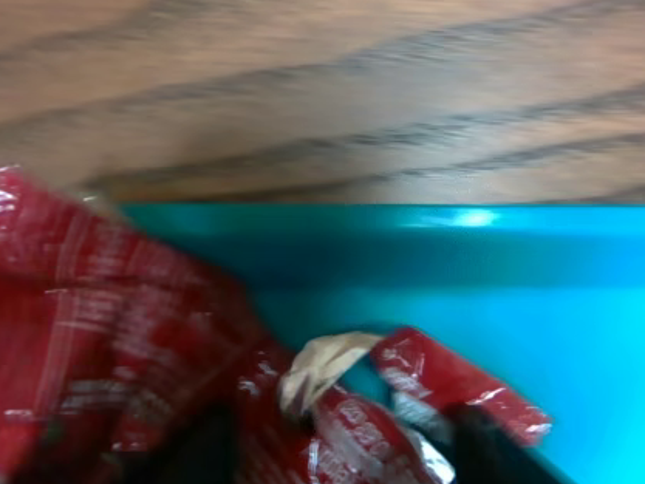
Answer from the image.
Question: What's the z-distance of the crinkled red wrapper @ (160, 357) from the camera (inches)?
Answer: Depth: 3.4 inches.

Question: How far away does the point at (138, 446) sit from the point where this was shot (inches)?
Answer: That's 3.3 inches.

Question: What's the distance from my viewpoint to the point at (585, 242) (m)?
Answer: That's 0.097 meters.

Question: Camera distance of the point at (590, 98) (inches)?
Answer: Roughly 4.1 inches from the viewpoint.

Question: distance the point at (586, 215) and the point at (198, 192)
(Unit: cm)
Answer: Approximately 7.6 centimeters.

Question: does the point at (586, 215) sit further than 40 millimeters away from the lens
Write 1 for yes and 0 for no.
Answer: 1

